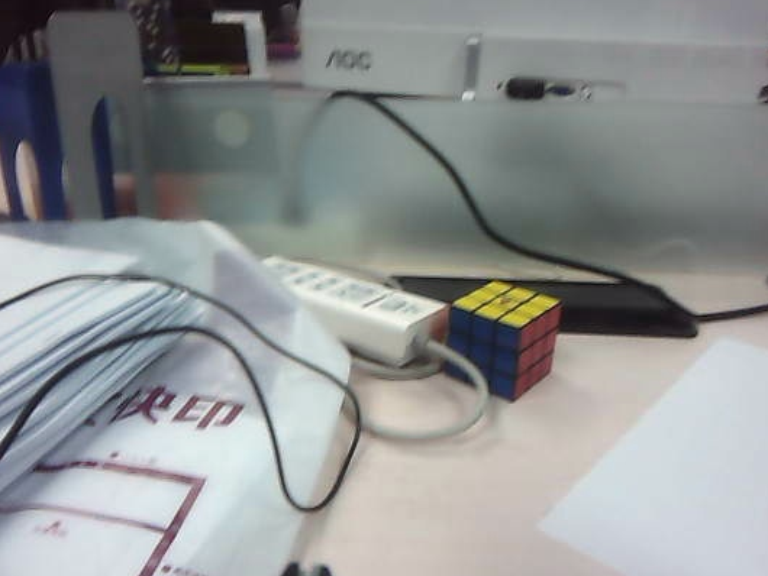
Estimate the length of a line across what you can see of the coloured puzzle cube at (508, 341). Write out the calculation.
True span: about 7.7 cm
Opposite edges: (449, 325), (553, 354)
Span in pixels = sqrt((553 - 449)^2 + (354 - 325)^2) = 108 px
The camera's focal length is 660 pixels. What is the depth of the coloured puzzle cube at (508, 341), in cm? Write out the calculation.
Depth = focal length * true span / span in pixels = 660 * 7.7 / 108 = 47.1 cm
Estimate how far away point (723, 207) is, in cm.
64.2
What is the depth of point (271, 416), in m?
0.381
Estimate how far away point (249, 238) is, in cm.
68.9
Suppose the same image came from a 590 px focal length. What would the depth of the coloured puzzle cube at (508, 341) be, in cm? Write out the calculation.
Depth = focal length * true span / span in pixels = 590 * 7.7 / 108 = 42.1 cm
